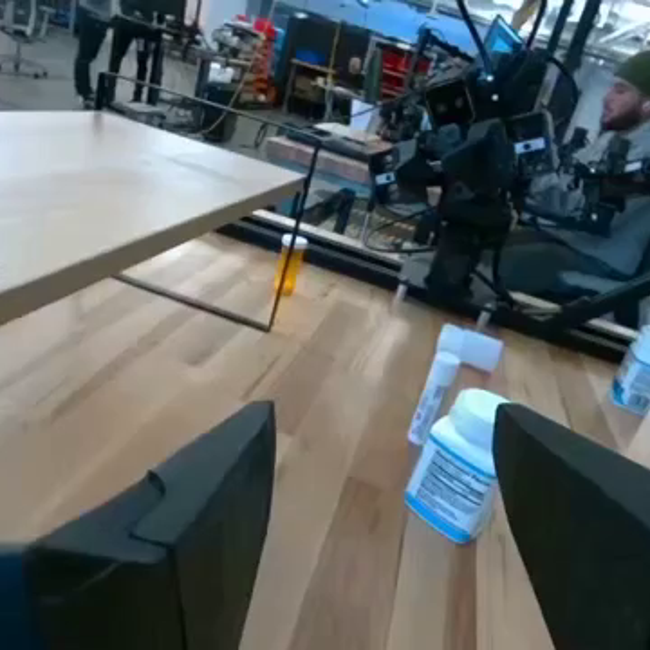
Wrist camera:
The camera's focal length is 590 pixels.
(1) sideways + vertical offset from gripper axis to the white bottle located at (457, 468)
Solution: right: 0.056 m, down: 0.137 m
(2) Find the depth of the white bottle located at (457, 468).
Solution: about 0.342 m
